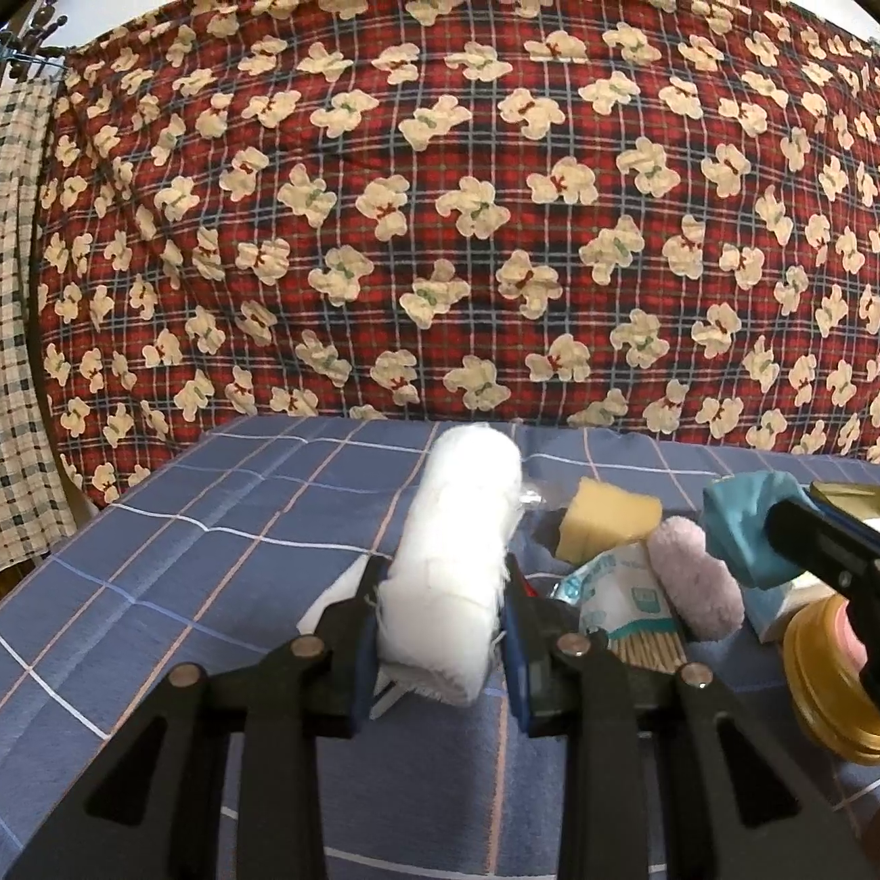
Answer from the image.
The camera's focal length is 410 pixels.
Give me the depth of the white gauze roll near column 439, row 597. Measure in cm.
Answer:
Around 8.9 centimetres.
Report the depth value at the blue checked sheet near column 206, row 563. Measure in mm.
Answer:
Looks like 246 millimetres.
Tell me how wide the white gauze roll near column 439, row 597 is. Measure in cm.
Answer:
Somewhere near 2.8 centimetres.
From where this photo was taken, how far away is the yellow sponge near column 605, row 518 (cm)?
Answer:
Looks like 24.6 centimetres.
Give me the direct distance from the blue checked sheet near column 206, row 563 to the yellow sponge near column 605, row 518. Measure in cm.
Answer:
About 26.7 centimetres, straight-line.
